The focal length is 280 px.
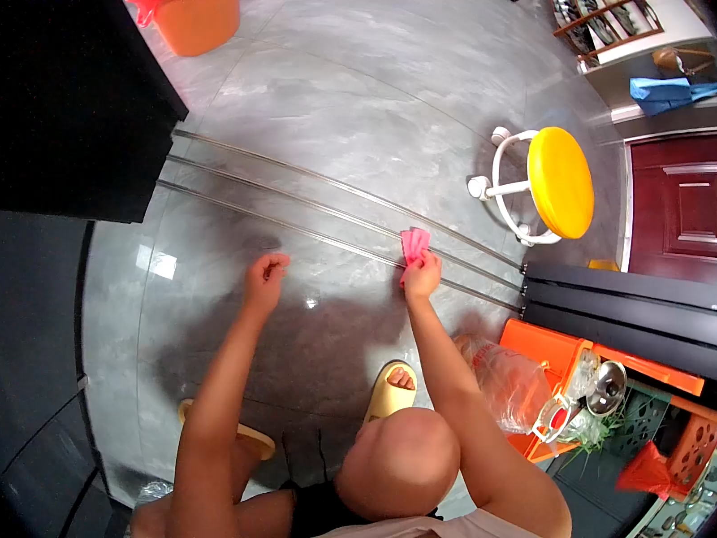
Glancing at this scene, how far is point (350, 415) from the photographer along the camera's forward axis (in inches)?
23.44

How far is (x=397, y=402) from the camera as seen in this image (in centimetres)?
58.3

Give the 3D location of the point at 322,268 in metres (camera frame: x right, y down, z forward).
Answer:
(-0.074, -0.001, 0.560)

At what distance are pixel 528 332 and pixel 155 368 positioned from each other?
95.6cm

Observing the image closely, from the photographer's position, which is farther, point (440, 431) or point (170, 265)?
point (170, 265)

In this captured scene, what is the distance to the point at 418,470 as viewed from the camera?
21.3 centimetres

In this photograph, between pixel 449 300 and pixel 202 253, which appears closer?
pixel 202 253

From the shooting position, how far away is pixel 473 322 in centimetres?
67.0

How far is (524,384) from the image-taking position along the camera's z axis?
0.414 m

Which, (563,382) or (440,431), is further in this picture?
(563,382)

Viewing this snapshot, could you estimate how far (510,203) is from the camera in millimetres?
675

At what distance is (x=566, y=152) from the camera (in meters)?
0.431

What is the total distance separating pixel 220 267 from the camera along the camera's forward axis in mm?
497

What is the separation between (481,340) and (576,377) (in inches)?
11.32

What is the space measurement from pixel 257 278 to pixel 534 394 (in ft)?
1.763

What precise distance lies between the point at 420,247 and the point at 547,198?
30.0 centimetres

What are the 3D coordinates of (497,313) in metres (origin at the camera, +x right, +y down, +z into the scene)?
(0.382, 0.123, 0.688)

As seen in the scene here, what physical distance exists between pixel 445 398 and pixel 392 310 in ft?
0.862

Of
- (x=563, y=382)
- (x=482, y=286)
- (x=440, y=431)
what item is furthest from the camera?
(x=482, y=286)

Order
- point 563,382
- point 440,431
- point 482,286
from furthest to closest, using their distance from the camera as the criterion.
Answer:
point 482,286, point 563,382, point 440,431

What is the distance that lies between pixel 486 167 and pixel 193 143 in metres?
0.709

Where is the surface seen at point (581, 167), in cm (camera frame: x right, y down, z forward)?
(51.3, -23.6, 44.9)

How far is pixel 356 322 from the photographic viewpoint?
1.947 feet
